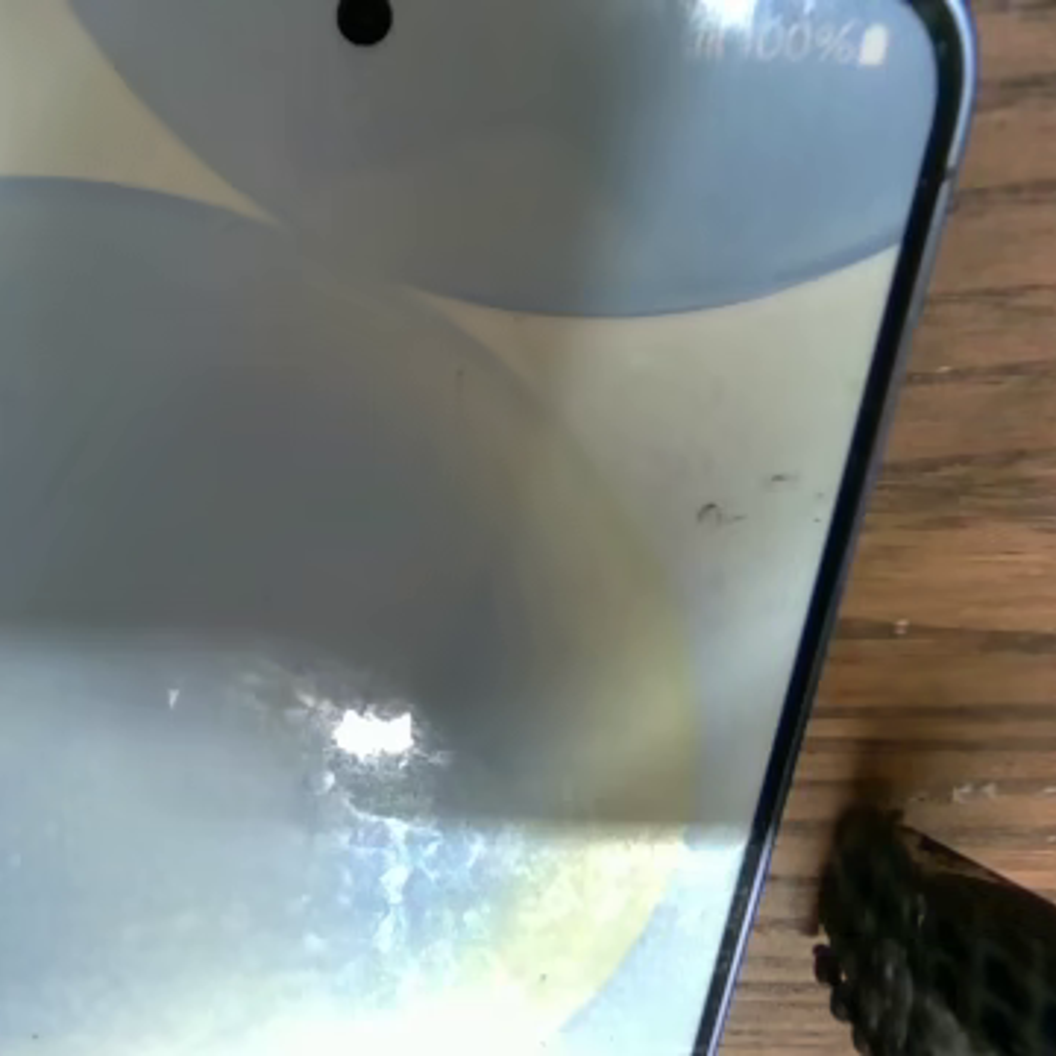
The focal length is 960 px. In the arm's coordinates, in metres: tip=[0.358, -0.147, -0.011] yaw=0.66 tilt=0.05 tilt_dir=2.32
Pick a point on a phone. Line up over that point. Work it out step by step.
Phone: at (368, 309)
Going straight down, the gripper lands at: (388, 867)
Error right in the picture: about -0.002 m
Error up in the picture: about 0.056 m
Picture right, in the arm's axes = (cos(yaw), sin(yaw)) = (cos(0.66), sin(0.66)) = (0.790, 0.613)
Picture up, in the arm's axes = (-sin(yaw), cos(yaw)) = (-0.613, 0.790)
Move = error right * picture right + error up * picture up = -0.002 * (0.790, 0.613) + 0.056 * (-0.613, 0.790) = (-0.036, 0.043) m
New position = tip + move = (0.358, -0.147) + (-0.036, 0.043) = (0.322, -0.104) m
Length of the move = sqrt((-0.036)^2 + 0.043^2) = 0.056 m
Lined up before moving (within 0.02 m)? 0.056 >= 0.02, so no
